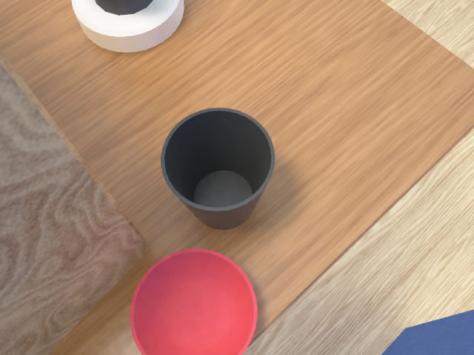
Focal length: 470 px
Depth to the point at <202, 316>, please. Use a full sentence. -> The point at <202, 316> is at a depth of 0.414m.
Which sits further from the lens, the point at <432, 200> or the bowl at pixel <193, 306>? Use a full sentence. -> Comparing the point at <432, 200> and the bowl at pixel <193, 306>, the more distant object is the point at <432, 200>.
For my depth test, please say which of the cup at pixel <218, 165> and the point at <136, 327> is the farther object. Use a full sentence. -> As for the cup at pixel <218, 165> and the point at <136, 327>, the farther away is the cup at pixel <218, 165>.
